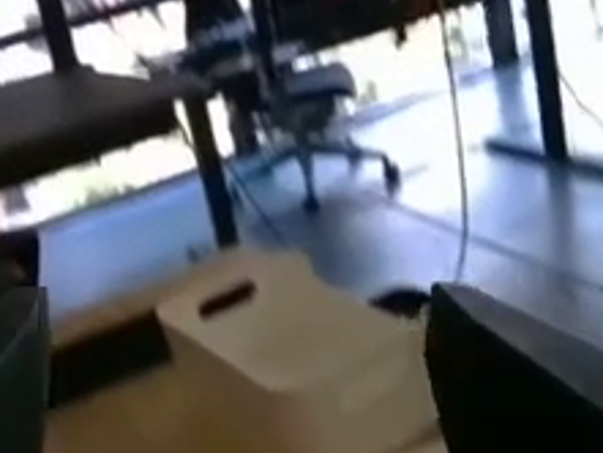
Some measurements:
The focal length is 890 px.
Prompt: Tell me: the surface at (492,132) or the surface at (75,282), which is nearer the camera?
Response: the surface at (75,282)

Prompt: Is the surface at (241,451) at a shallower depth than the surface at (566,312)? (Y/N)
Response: Y

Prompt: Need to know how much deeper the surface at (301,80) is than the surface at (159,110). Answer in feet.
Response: 7.4 feet

